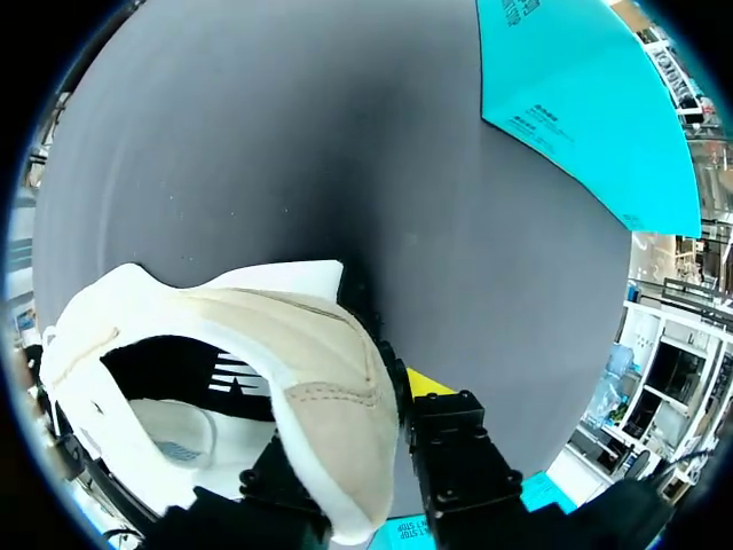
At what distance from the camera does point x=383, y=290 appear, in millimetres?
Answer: About 144 mm.
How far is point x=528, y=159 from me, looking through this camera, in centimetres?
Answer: About 15.2 cm.
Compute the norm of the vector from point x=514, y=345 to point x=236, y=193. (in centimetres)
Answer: About 23.1 cm.
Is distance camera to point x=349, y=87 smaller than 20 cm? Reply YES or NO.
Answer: YES.
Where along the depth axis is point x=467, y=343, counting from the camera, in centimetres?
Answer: About 16.3 cm.
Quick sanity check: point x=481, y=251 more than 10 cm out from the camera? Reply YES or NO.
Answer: YES.
